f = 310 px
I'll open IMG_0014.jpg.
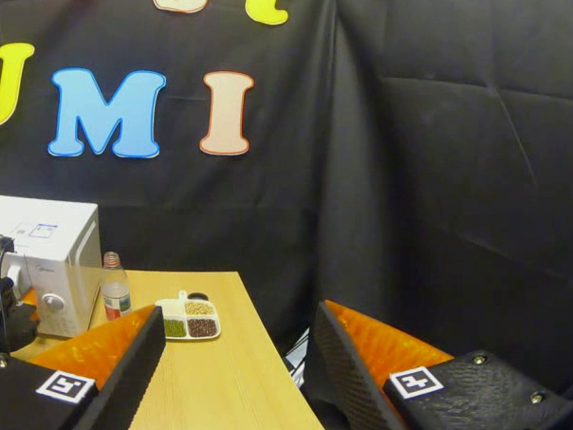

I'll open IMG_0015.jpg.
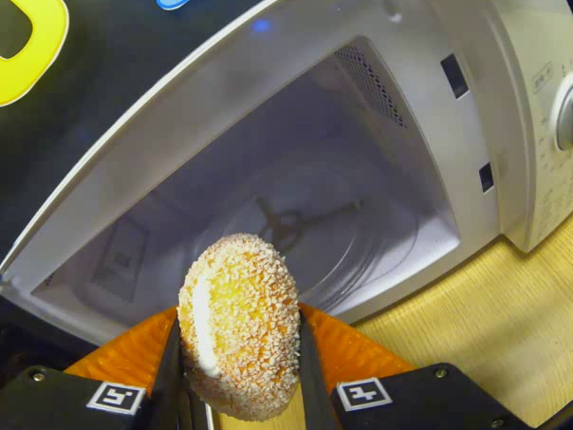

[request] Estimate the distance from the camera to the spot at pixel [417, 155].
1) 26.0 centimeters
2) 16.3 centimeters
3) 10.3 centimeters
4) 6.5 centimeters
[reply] 2
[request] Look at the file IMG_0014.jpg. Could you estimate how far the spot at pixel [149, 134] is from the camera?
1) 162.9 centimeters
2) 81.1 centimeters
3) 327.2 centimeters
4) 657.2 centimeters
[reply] 2
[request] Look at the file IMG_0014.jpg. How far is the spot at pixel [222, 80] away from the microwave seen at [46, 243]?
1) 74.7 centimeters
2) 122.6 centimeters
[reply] 1
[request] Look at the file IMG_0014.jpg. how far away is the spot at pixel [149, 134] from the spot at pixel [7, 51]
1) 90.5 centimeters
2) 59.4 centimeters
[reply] 2
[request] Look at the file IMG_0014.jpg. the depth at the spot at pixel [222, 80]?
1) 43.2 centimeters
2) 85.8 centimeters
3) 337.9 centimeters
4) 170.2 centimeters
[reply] 2
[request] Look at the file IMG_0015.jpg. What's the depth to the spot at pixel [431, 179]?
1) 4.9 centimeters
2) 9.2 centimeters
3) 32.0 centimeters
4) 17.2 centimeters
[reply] 4
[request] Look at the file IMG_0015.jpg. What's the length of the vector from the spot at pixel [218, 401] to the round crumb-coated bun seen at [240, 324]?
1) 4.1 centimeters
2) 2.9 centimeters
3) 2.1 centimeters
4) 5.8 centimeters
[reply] 1
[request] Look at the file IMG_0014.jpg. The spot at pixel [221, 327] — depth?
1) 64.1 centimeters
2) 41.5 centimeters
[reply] 1
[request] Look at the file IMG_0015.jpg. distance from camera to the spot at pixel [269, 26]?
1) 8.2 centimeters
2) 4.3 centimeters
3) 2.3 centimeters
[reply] 1
